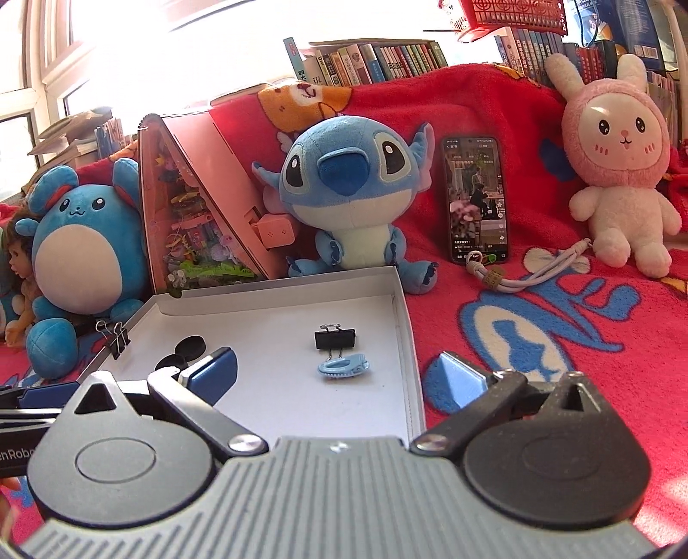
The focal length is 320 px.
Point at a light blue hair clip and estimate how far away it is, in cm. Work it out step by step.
Pixel: (344, 367)
Endpoints: (320, 373), (367, 362)
Apparent span = √((367 - 320)² + (373 - 362)²) = 48 px
Actual span ≈ 3.8 cm
Depth = focal length × actual span / apparent span = 320 × 3.8 / 48 = 25.3 cm
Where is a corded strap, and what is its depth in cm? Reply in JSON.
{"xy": [509, 285], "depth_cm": 29.3}
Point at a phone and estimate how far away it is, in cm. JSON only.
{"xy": [477, 197], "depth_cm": 36.9}
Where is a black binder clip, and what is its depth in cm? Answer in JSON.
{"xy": [335, 339], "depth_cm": 27.0}
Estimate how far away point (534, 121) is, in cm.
35.2
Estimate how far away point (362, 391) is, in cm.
22.9
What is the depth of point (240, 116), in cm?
38.6
